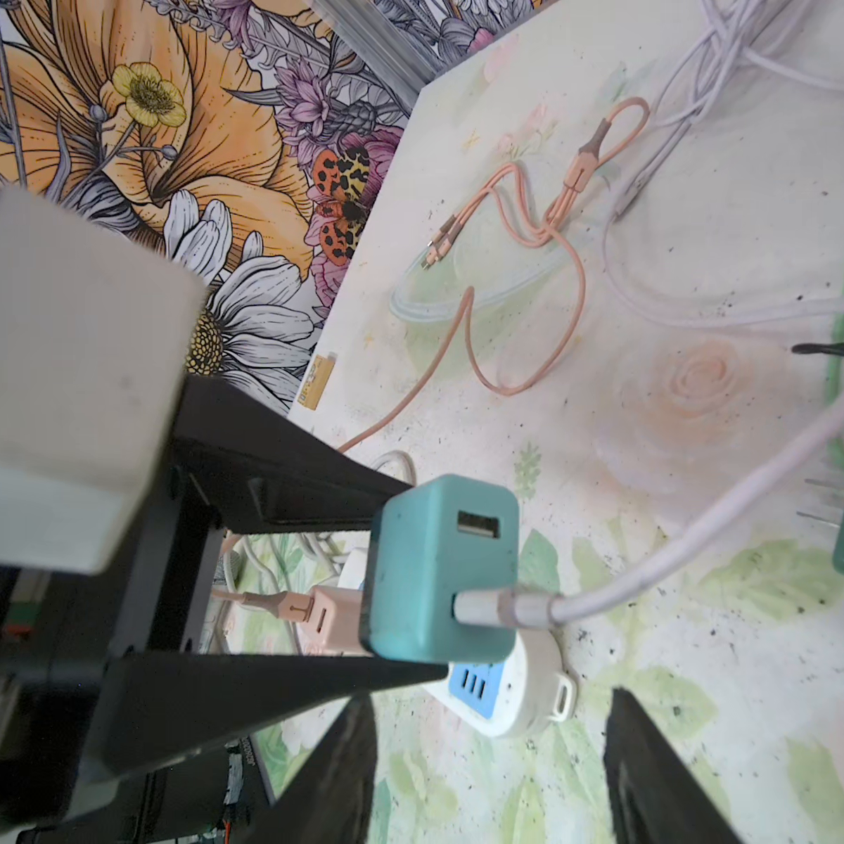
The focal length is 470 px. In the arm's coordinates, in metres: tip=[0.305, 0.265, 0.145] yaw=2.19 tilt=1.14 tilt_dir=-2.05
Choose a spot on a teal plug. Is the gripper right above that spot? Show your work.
Teal plug: at (444, 532)
Going straight down, the gripper lands at: (733, 708)
Gap right in the picture ≈ -0.006 m
Gap up in the picture ≈ 0.035 m
Picture right, in the arm's axes = (cos(yaw), sin(yaw)) = (cos(2.19), sin(2.19)) = (-0.580, 0.814)
Picture up, in the arm's axes = (-sin(yaw), cos(yaw)) = (-0.814, -0.580)
Move = gap right × picture right + gap up × picture up = -0.006 × (-0.580, 0.814) + 0.035 × (-0.814, -0.580) = (-0.025, -0.025) m
Target = tip + move = (0.305, 0.265) + (-0.025, -0.025) = (0.280, 0.240) m
Length of the move = √((-0.025)² + (-0.025)²) = 0.035 m
Lined up (within 0.02 m)? 0.035 ≥ 0.02, so no
